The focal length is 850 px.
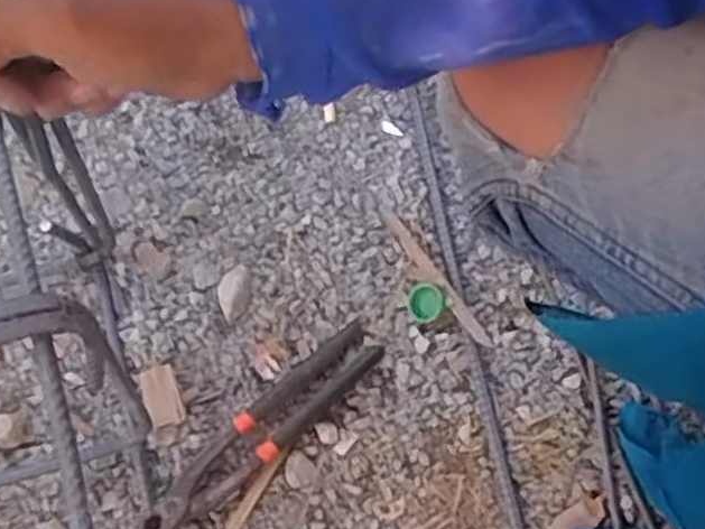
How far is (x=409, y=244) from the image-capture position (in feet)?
2.368

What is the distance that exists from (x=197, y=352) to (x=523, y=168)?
1.191ft

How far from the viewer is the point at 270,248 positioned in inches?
28.46

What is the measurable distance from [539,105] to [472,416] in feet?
1.091

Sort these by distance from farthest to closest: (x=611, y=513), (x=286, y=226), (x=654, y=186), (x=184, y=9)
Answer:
(x=286, y=226), (x=611, y=513), (x=654, y=186), (x=184, y=9)

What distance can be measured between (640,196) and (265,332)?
0.372m

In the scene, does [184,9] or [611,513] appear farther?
[611,513]

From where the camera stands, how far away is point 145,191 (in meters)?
0.742

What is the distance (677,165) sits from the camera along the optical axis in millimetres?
390

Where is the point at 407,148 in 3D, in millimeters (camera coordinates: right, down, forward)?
(49, -104, 760)

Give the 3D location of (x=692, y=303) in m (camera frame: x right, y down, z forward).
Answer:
(0.160, 0.018, 0.414)

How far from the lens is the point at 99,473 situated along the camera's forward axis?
64.8cm

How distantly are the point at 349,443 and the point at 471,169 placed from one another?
11.72 inches

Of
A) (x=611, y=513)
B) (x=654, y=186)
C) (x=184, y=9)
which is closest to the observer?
(x=184, y=9)

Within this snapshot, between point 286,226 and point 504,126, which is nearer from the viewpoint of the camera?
point 504,126

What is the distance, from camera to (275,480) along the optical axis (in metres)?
0.651

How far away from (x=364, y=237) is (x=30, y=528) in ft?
1.137

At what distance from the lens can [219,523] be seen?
2.095ft

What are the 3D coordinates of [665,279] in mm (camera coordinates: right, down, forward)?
(148, 7, 412)

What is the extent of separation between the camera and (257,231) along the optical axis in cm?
73.0

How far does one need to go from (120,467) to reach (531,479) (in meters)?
0.312

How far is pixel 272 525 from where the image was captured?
640mm

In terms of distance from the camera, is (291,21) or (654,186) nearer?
(291,21)
